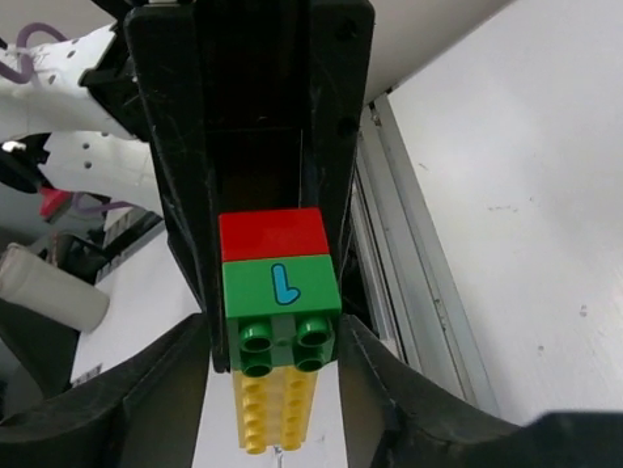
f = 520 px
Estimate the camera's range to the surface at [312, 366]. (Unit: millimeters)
155mm
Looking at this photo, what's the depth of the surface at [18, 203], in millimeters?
2538mm
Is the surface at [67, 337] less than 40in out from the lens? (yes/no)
No
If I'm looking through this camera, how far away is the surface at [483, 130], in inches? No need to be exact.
21in
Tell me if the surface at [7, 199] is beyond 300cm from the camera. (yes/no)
No
